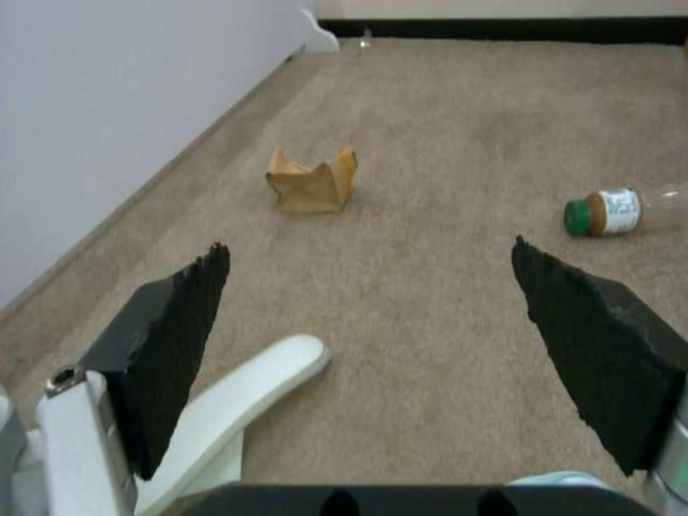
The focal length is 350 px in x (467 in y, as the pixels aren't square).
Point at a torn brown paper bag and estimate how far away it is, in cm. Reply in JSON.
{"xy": [313, 183], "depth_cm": 63.2}
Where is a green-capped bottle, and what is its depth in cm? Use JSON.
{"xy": [606, 213], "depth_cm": 51.6}
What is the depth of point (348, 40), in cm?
127.8
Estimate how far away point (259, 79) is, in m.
1.089
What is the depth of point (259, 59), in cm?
107.1
